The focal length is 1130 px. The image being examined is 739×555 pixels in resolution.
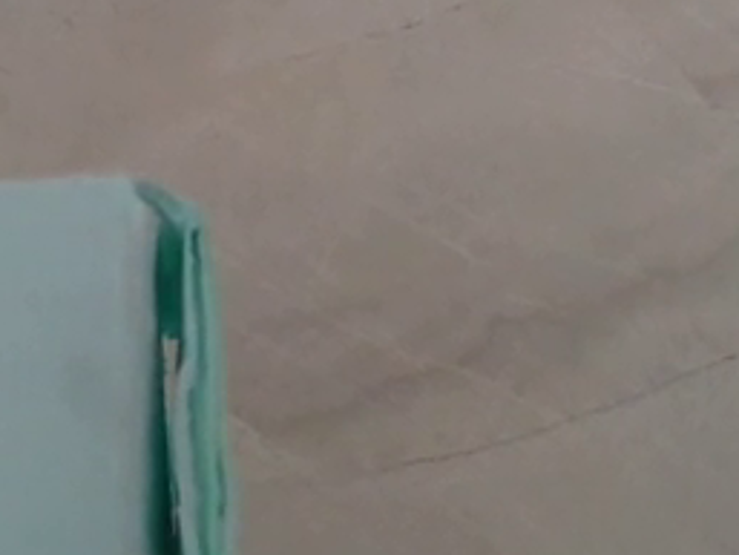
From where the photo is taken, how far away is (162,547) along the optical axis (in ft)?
0.213

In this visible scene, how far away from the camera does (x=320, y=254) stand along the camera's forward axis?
0.628 feet

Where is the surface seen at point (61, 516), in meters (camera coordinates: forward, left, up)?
(0.062, 0.017, -0.013)

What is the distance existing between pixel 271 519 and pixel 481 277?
0.168 ft

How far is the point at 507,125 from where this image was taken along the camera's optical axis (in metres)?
0.198

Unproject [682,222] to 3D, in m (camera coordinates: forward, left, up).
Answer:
(0.190, -0.048, 0.009)

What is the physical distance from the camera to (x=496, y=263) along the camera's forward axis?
18.9 cm

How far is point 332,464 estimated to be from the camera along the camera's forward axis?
0.179 metres

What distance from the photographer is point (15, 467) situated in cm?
6.2

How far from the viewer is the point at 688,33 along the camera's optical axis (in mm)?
202

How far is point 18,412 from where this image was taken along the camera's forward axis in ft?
0.206

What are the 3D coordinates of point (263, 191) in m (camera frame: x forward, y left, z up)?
(0.196, 0.019, 0.015)

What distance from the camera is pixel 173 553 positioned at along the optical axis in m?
0.066

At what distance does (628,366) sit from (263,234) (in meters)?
0.061

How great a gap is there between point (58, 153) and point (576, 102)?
0.091 meters
